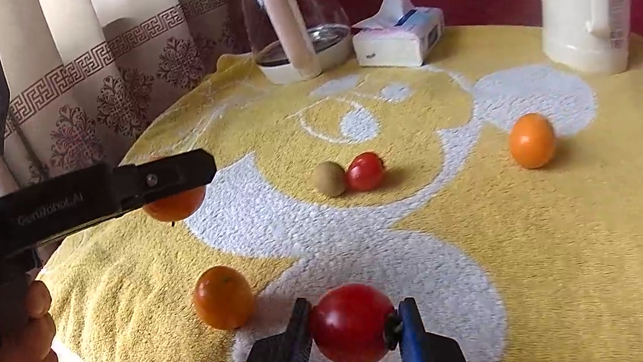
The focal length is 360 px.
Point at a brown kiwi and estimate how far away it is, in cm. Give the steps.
Pixel: (329, 179)
Edge pixels: (326, 162), (331, 197)
Apparent span = sqrt((331 - 326)^2 + (197 - 162)^2) = 35 px
Actual span: about 2.7 cm
Distance from the camera = focal length * actual span / apparent span = 360 * 2.7 / 35 = 27.8 cm
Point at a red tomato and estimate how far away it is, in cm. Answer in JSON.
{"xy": [353, 325], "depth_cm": 11.3}
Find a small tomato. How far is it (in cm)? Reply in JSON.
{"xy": [365, 171], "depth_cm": 26.0}
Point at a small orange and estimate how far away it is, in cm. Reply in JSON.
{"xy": [531, 139], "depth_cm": 22.9}
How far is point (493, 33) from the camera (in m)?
0.450
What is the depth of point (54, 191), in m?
0.089
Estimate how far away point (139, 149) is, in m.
0.444
